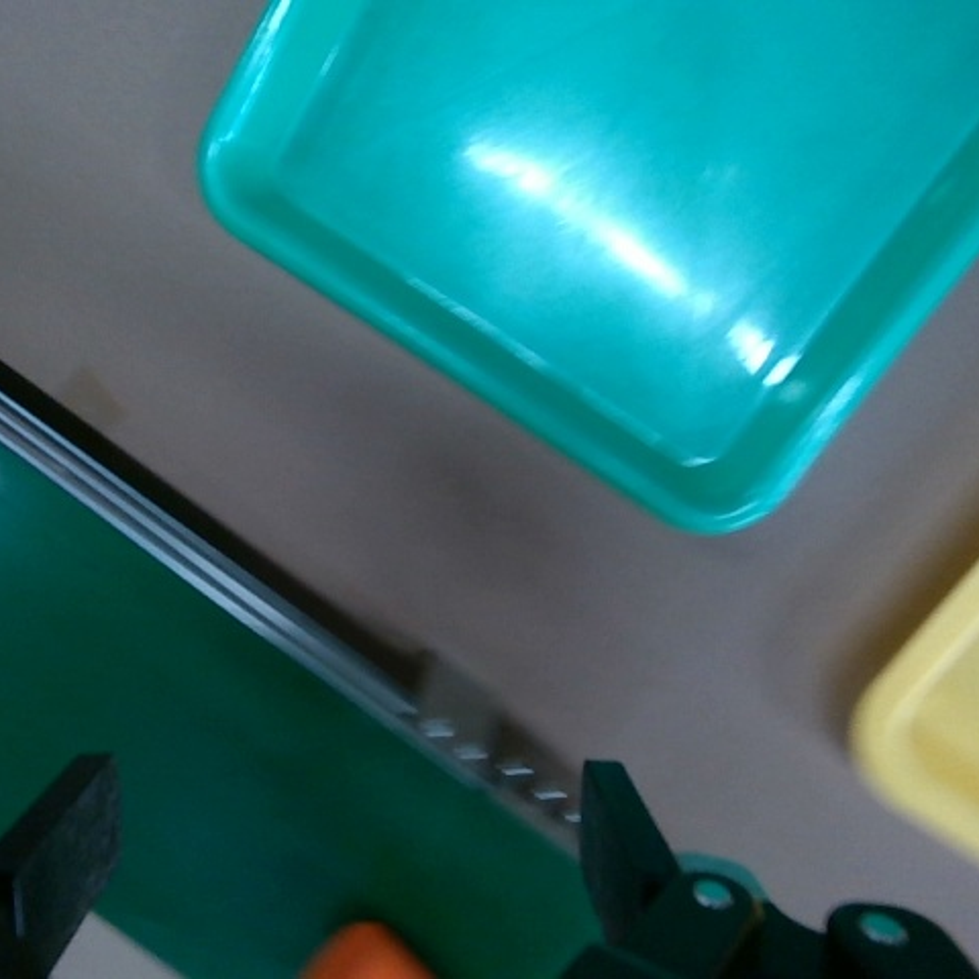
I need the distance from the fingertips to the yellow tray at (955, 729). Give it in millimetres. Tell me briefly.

Roughly 271 mm.

